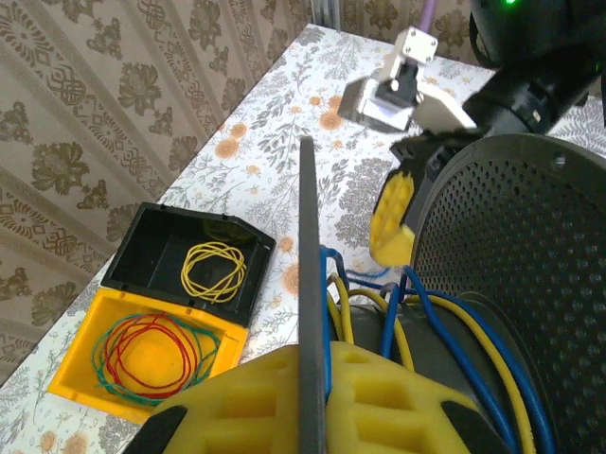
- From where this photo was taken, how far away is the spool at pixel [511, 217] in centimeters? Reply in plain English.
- About 11.7 cm.
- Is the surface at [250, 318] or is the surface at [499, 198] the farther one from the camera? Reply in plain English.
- The surface at [250, 318] lies farther out.
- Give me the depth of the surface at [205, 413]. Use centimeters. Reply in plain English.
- About 6.3 cm from the camera.
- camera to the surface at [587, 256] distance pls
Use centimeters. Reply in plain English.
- Roughly 8.8 cm from the viewpoint.
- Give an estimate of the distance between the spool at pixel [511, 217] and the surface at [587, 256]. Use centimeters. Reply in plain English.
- They're about 3.1 cm apart.
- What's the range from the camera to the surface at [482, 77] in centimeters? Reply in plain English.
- Somewhere near 62.2 cm.
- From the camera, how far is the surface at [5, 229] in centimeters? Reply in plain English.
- About 40.5 cm.
